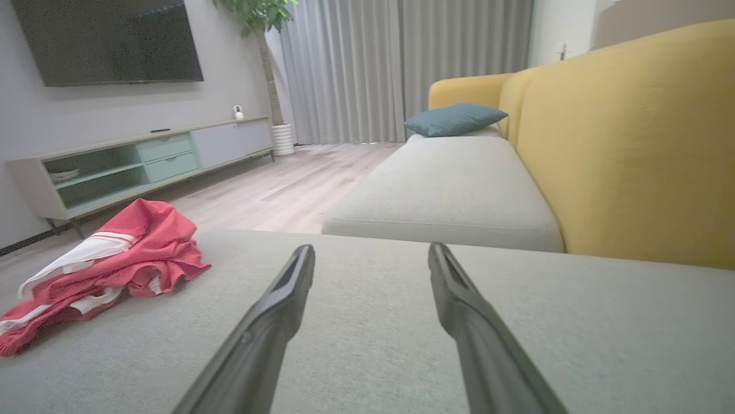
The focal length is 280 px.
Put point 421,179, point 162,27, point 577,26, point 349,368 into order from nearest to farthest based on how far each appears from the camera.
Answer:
point 349,368 → point 421,179 → point 577,26 → point 162,27

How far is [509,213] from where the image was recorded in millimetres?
622

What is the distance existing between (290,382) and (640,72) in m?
0.64

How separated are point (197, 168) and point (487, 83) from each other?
102.85 inches

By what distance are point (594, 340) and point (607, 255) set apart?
1.091 feet

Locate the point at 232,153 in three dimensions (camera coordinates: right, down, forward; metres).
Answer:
(-1.296, -0.729, 2.686)

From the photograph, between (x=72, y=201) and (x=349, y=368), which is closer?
(x=349, y=368)

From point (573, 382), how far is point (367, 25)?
13.309 ft

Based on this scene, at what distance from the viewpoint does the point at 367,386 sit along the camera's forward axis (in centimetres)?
24.0

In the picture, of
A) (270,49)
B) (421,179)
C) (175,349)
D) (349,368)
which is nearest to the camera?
(349,368)

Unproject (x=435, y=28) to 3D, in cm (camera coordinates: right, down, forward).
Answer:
(76.7, -229.1, 316.0)

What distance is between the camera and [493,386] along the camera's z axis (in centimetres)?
6.1

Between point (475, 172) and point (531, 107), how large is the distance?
556 millimetres

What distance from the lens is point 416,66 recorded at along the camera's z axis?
340.1 cm

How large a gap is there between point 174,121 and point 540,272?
3.01 metres

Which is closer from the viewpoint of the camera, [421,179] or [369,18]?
[421,179]

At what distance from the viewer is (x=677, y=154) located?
0.39 metres

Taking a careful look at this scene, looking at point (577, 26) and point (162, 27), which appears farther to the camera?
point (162, 27)

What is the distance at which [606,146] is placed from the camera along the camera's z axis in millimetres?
468

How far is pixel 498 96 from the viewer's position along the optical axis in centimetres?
246.2

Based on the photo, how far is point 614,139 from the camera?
44.9cm

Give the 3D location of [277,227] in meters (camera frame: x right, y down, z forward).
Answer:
(-0.496, -0.015, 1.542)

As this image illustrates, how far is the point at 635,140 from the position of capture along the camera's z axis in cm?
41.9
